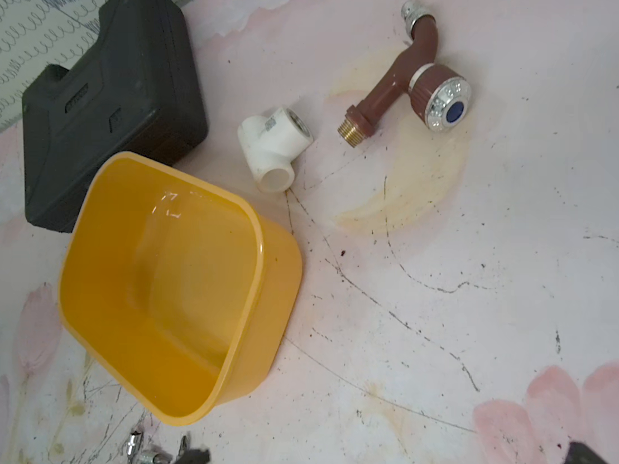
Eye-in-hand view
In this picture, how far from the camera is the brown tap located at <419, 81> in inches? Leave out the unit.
10
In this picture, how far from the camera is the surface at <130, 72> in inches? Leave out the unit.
17
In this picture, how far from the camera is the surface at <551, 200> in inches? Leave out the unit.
9
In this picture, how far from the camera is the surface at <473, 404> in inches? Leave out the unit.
9
